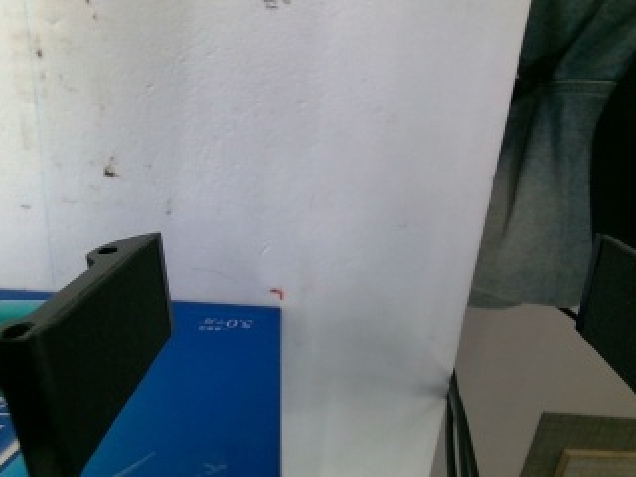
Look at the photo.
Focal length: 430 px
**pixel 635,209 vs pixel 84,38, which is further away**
Pixel 635,209 sits farther back.

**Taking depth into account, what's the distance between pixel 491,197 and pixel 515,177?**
Just about 0.031m.

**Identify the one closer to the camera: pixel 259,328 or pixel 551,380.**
Pretty sure it's pixel 259,328.

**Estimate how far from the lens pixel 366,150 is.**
It's 0.288m away.

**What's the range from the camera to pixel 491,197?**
The depth is 0.406m.

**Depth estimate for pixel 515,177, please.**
Roughly 0.407m.

